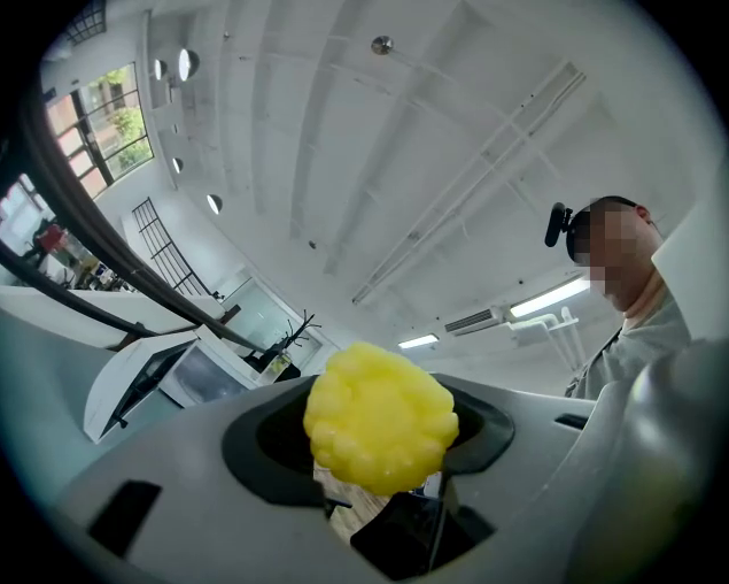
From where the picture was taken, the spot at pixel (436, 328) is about 3.6 m away.
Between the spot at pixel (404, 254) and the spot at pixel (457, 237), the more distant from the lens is the spot at pixel (404, 254).
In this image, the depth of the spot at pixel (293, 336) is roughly 1.8 m.
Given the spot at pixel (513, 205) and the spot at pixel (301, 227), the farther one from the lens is the spot at pixel (301, 227).
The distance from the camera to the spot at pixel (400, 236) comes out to 2.8 m.
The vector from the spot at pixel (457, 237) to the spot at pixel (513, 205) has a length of 0.8 m.
